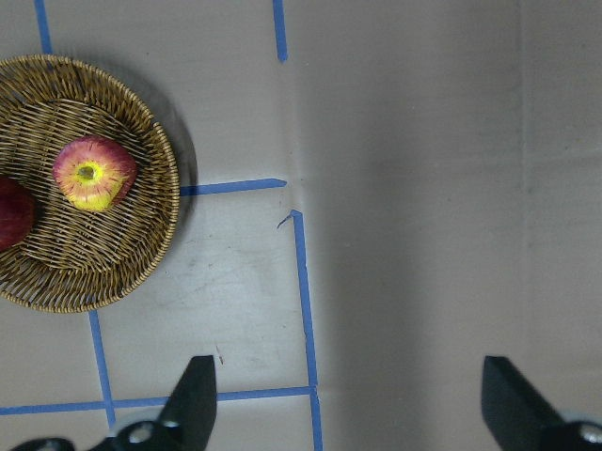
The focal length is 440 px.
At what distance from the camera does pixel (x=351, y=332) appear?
48.3 centimetres
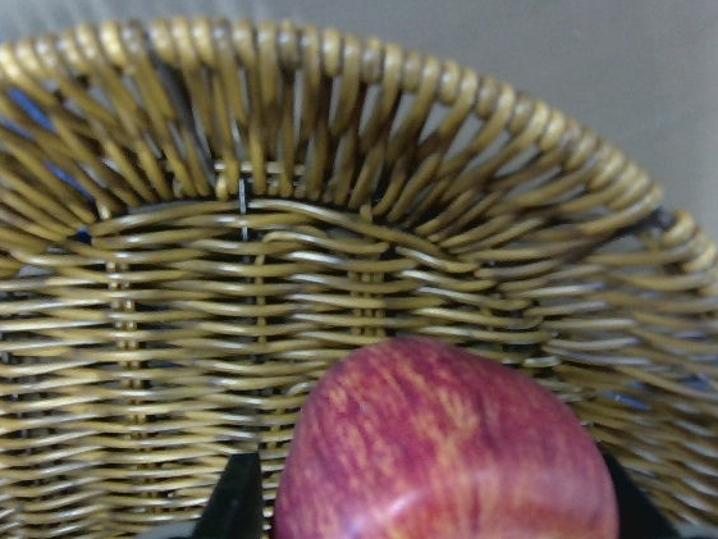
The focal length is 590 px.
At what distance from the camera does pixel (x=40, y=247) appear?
13.7 centimetres
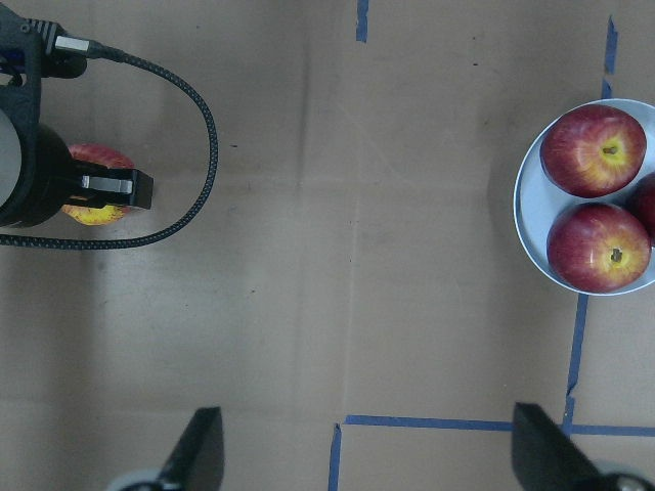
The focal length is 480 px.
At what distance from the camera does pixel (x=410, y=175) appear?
45.6 centimetres
